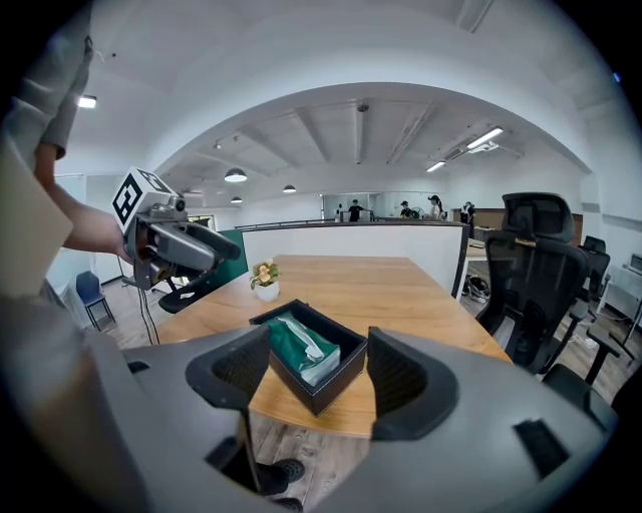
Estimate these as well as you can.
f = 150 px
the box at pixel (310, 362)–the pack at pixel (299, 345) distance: 1.5 inches
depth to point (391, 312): 17.5 inches
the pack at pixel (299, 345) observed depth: 9.2 inches
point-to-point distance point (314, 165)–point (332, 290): 246.9 inches
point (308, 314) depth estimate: 13.1 inches
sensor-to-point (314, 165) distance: 223.2 inches
